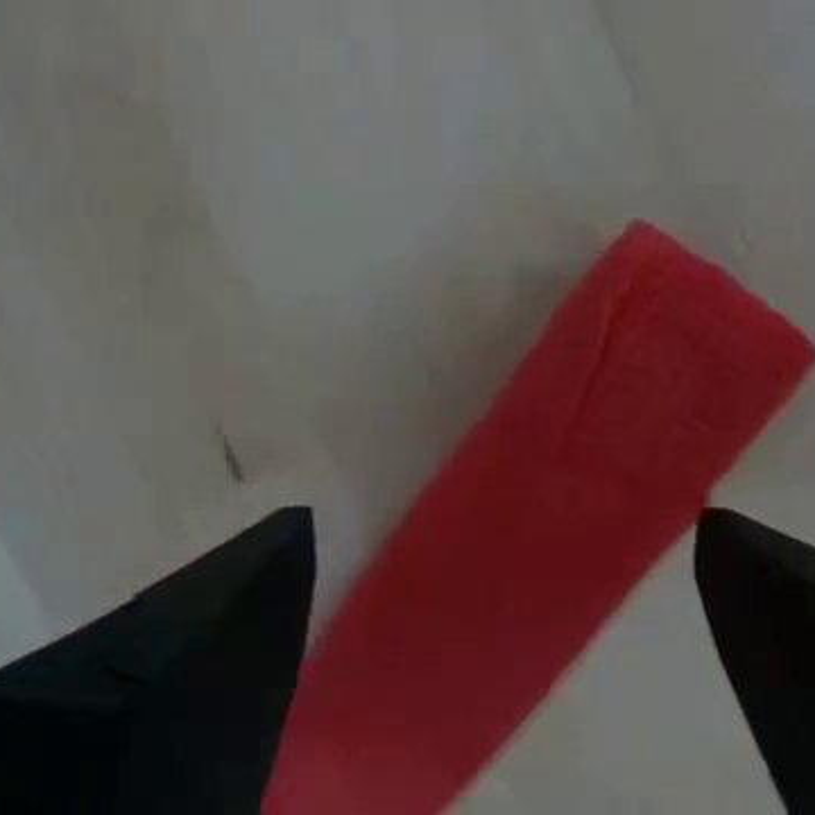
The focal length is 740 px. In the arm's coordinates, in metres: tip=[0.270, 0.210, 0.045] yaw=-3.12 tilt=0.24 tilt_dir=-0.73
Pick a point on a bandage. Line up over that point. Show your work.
Bandage: at (555, 533)
Going straight down, the gripper lands at: (525, 509)
Gap right in the picture ~ 0.005 m
Gap up in the picture ~ -0.003 m
Picture right, in the arm's axes = (cos(yaw), sin(yaw)) = (cos(-3.12), sin(-3.12)) = (-1.000, -0.022)
Picture up, in the arm's axes = (-sin(yaw), cos(yaw)) = (0.022, -1.000)
Move = gap right * picture right + gap up * picture up = 0.005 * (-1.000, -0.022) + (-0.003) * (0.022, -1.000) = (-0.005, 0.003) m
New position = tip + move = (0.270, 0.210) + (-0.005, 0.003) = (0.265, 0.213) m
Distance to move = sqrt((-0.005)**2 + 0.003**2) = 0.006 m
Lined up already (within 0.02 m)? 0.006 < 0.02, so yes
